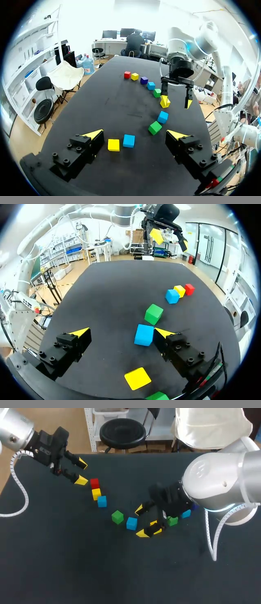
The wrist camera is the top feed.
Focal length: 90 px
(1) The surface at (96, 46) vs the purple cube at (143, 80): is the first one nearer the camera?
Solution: no
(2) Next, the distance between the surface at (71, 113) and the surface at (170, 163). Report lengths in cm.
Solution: 40.3 cm
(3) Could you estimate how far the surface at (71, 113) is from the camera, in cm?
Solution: 27.8 cm
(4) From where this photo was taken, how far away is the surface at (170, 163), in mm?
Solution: 196 mm
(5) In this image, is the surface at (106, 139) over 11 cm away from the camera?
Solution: yes
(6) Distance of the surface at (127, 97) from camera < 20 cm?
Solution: no
